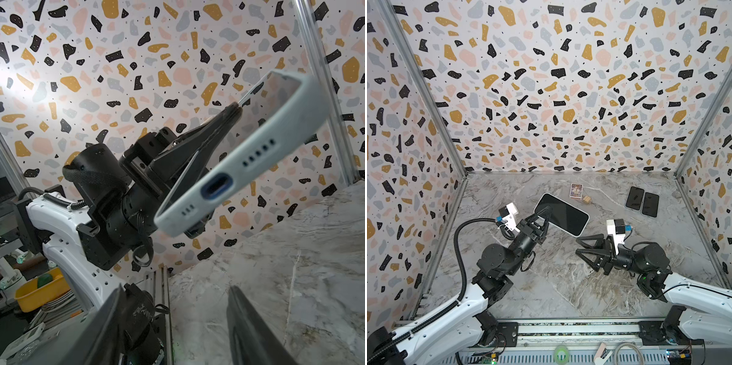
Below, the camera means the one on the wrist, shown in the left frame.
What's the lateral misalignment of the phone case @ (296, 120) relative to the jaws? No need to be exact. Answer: right: 0.03 m
